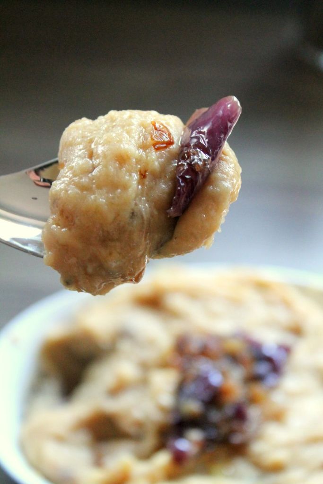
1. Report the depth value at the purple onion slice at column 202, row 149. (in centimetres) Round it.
around 18 centimetres
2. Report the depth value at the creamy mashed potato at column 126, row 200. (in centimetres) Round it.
around 17 centimetres
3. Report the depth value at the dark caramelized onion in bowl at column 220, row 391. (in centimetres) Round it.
around 26 centimetres
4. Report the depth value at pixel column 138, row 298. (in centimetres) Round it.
around 30 centimetres
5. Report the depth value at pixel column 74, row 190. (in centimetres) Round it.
around 17 centimetres
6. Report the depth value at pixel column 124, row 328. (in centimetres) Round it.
around 29 centimetres
